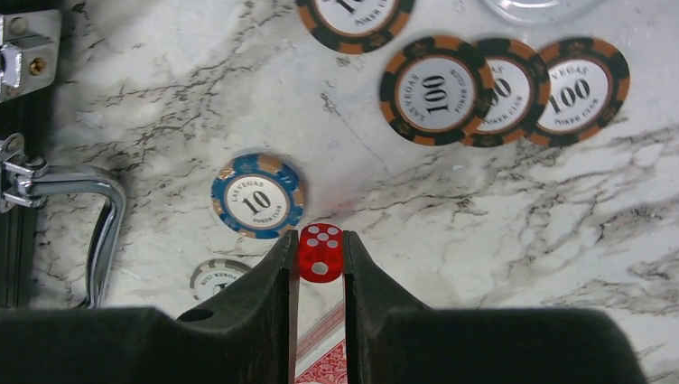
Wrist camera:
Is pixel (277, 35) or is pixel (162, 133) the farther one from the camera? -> pixel (162, 133)
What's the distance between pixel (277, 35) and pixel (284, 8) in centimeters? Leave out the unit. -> 0.9
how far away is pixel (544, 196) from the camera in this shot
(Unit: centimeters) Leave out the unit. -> 16.5
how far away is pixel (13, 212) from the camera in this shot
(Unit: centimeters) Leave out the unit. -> 15.9
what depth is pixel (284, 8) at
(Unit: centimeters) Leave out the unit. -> 13.3
